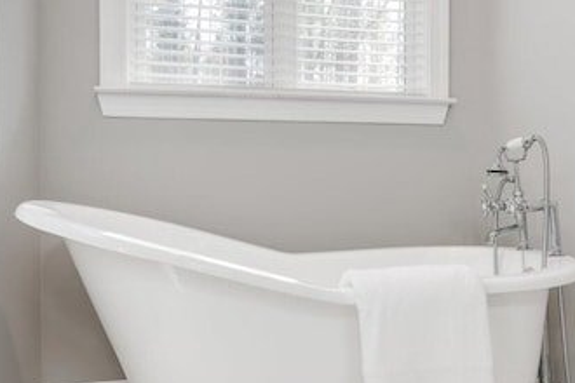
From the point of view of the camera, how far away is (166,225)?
1881mm

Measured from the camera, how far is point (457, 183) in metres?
2.28

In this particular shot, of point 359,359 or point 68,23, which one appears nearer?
point 359,359

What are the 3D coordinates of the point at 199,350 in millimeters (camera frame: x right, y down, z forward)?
(-200, 369, 1347)

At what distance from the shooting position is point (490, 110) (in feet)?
7.44

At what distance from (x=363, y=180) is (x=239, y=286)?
1015 millimetres

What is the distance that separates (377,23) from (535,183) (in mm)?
903

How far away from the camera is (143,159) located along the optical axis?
2102mm

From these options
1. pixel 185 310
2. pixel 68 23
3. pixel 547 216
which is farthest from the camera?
pixel 68 23

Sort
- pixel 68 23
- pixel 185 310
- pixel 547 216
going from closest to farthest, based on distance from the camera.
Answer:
1. pixel 185 310
2. pixel 547 216
3. pixel 68 23

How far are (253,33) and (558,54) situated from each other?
1.11m

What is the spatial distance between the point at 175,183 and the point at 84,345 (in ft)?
2.15

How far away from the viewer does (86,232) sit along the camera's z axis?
1.30m

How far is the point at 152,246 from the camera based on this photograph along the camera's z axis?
1291 mm

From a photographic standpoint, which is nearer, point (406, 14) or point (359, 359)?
point (359, 359)

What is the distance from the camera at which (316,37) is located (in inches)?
88.5

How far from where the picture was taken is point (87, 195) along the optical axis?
6.84 feet

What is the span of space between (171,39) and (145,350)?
1.21 metres

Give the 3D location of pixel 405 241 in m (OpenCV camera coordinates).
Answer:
(0.47, 0.20, 2.24)

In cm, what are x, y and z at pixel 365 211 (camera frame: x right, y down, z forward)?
(31, 8, 222)

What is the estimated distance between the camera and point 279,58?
2202 millimetres

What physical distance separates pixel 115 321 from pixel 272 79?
1145mm

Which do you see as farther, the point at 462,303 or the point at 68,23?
the point at 68,23
